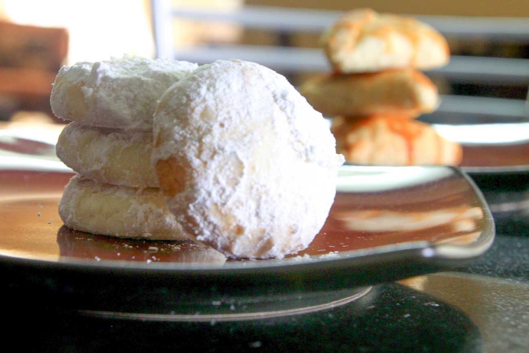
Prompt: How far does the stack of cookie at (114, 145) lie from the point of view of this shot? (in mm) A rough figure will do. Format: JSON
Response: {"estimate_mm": 283}

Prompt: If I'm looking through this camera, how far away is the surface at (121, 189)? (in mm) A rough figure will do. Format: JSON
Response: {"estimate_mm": 291}

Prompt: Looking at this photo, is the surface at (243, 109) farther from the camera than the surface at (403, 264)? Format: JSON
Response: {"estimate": true}

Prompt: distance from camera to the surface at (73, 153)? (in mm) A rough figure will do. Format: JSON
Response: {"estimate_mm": 291}

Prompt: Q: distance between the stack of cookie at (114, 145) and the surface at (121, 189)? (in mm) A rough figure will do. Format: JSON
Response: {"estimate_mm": 16}

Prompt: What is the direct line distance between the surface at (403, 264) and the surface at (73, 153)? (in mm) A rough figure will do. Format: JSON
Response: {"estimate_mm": 125}

